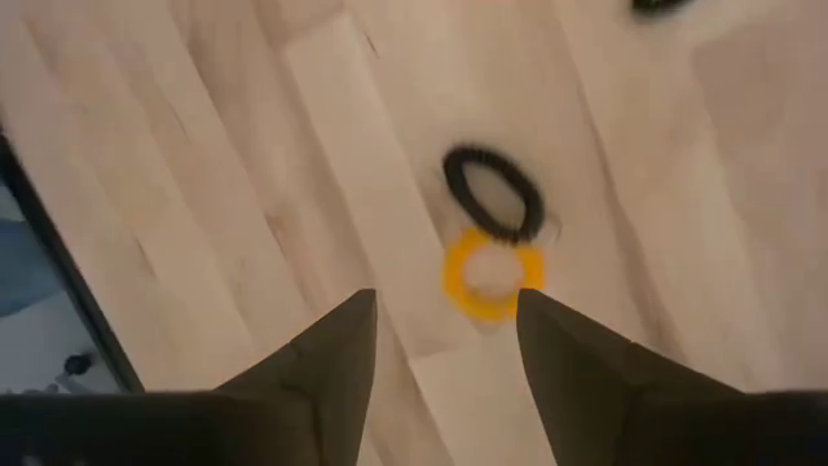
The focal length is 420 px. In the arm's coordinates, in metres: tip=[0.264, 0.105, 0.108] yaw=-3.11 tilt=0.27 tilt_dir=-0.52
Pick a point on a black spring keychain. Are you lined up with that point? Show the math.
Black spring keychain: at (467, 154)
Spot straight below the gripper: (480, 225)
Offset right in the image ≈ -0.009 m
Offset up in the image ≈ 0.035 m
Image right, in the arm's axes = (cos(yaw), sin(yaw)) = (cos(-3.11), sin(-3.11)) = (-1.000, -0.032)
Image up, in the arm's axes = (-sin(yaw), cos(yaw)) = (0.032, -1.000)
Move = offset right × image right + offset up × image up = -0.009 × (-1.000, -0.032) + 0.035 × (0.032, -1.000) = (0.010, -0.035) m
Target = tip + move = (0.264, 0.105) + (0.010, -0.035) = (0.274, 0.070) m
Distance to move = √(0.010² + (-0.035)²) = 0.036 m
Lined up (within 0.02 m)? 0.036 ≥ 0.02, so no
